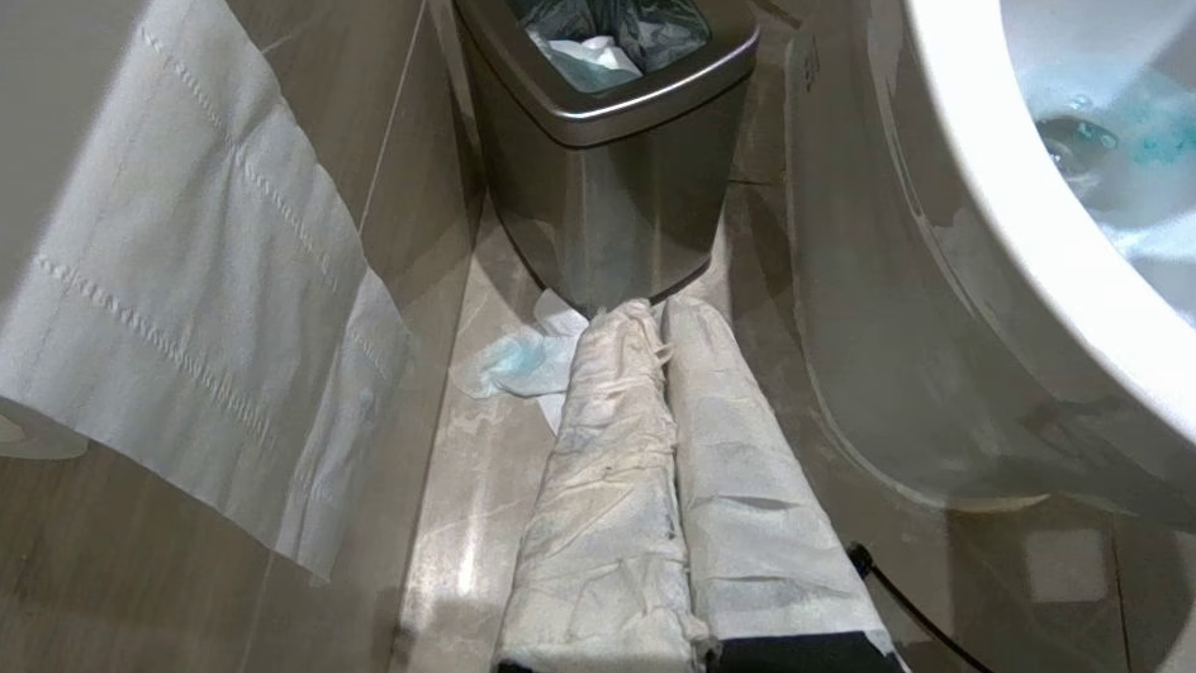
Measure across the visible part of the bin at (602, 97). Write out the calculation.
Physical size ≈ 22.2 cm
Edges: (478, 122), (752, 67)
Size in the image = √((752 - 478)² + (122 - 67)²) = 279 px
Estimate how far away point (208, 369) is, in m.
0.195
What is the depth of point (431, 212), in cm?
69.7
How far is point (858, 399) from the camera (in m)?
0.726
